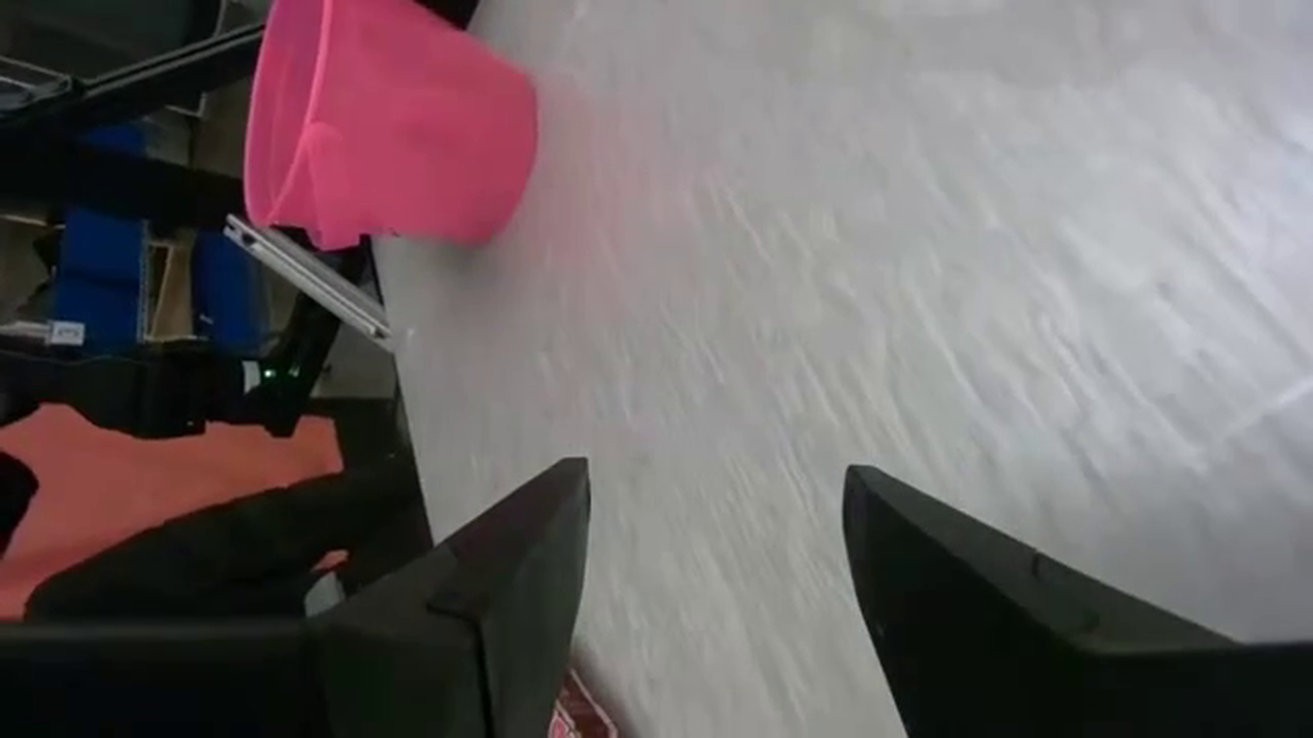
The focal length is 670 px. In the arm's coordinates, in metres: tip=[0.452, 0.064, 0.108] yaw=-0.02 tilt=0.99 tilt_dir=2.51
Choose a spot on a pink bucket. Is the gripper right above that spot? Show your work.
Pink bucket: pixel (392, 124)
Where the gripper would land: (1007, 478)
Offset right in the picture ≈ -0.221 m
Offset up in the picture ≈ 0.160 m
Picture right, in the arm's axes = (cos(yaw), sin(yaw)) = (cos(-0.02), sin(-0.02)) = (1.000, -0.020)
Picture up, in the arm's axes = (-sin(yaw), cos(yaw)) = (0.020, 1.000)
Move = offset right × picture right + offset up × picture up = -0.221 × (1.000, -0.020) + 0.160 × (0.020, 1.000) = (-0.218, 0.164) m
Goal = tip + move = (0.452, 0.064) + (-0.218, 0.164) = (0.234, 0.228) m
Length of the move = √((-0.218)² + 0.164²) = 0.273 m
Lined up (within 0.02 m)? 0.273 ≥ 0.02, so no
